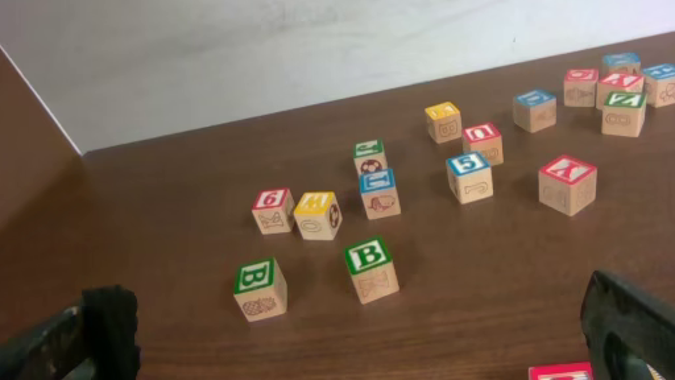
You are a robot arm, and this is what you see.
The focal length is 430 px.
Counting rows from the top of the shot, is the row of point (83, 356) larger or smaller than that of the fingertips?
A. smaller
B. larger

B.

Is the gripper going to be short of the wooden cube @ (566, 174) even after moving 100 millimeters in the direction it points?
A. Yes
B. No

A.

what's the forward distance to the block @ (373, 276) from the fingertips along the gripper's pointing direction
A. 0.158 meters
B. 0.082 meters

A.

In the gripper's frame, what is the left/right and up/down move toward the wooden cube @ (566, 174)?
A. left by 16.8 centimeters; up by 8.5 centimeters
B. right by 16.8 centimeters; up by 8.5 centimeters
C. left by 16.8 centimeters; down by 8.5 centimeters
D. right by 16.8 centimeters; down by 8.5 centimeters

D.

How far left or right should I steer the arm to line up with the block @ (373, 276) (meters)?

Right by 0.019 meters.

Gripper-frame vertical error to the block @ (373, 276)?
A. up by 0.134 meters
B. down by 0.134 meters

B.

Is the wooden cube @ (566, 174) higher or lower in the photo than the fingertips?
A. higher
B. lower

A.

